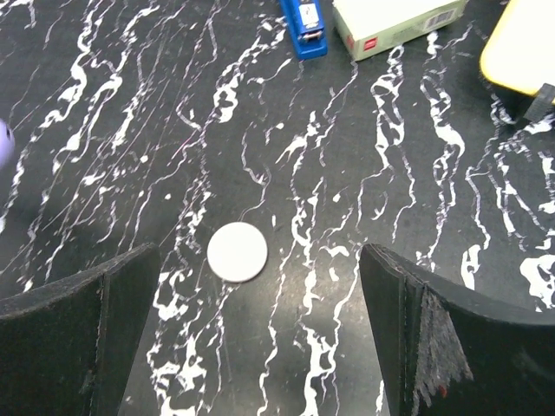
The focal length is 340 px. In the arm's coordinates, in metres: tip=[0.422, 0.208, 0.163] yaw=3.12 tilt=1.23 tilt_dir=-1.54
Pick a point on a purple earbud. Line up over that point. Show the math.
Purple earbud: pixel (4, 151)
Spot straight below the gripper: (284, 289)
Error right in the image ≈ -0.155 m
Error up in the image ≈ 0.067 m
Image right, in the arm's axes = (cos(yaw), sin(yaw)) = (cos(3.12), sin(3.12)) = (-1.000, 0.022)
Image up, in the arm's axes = (-sin(yaw), cos(yaw)) = (-0.022, -1.000)
Move = error right × image right + error up × image up = -0.155 × (-1.000, 0.022) + 0.067 × (-0.022, -1.000) = (0.154, -0.070) m
Target = tip + move = (0.422, 0.208) + (0.154, -0.070) = (0.576, 0.138) m
Distance to move = √(0.154² + (-0.070)²) = 0.169 m
Lined up before the move (within 0.02 m)? 0.169 ≥ 0.02, so no
